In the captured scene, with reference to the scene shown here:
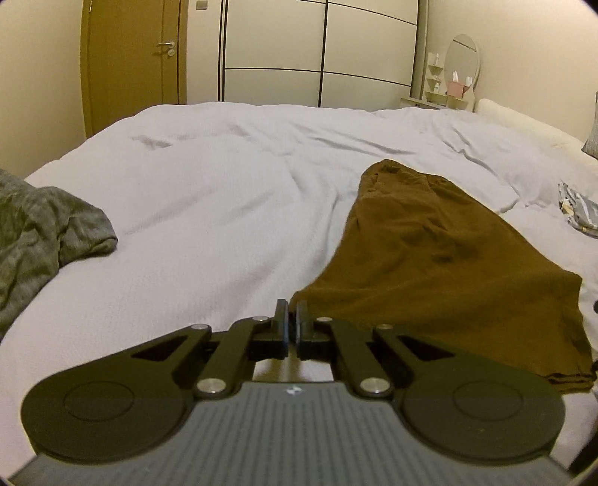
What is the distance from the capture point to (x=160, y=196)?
0.347 metres

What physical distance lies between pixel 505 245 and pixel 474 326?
136 millimetres

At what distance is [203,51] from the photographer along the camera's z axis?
1.616 meters

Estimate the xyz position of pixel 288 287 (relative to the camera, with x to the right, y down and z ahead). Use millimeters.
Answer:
(-3, 32, 204)

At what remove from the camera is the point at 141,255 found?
0.220 m

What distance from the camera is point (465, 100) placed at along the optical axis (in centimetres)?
158.8

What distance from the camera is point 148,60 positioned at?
152.9 cm

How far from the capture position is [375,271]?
221 millimetres

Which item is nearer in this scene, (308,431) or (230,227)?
(308,431)

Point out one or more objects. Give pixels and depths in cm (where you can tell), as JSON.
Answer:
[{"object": "crumpled grey garment", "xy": [45, 224]}, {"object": "white bed", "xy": [208, 193], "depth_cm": 36.2}, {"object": "door", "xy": [130, 56], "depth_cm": 146.9}, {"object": "brown garment", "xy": [429, 254], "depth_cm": 23.6}]

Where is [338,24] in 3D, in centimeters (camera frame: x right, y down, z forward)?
(35.0, -168.0, 166.7)

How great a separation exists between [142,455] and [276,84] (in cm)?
221.6

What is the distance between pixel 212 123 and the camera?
0.621 m

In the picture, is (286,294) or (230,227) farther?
(230,227)

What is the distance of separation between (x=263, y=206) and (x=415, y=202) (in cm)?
17.9

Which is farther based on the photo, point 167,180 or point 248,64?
point 248,64

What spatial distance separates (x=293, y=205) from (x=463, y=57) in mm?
2196

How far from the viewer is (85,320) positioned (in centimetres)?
13.6
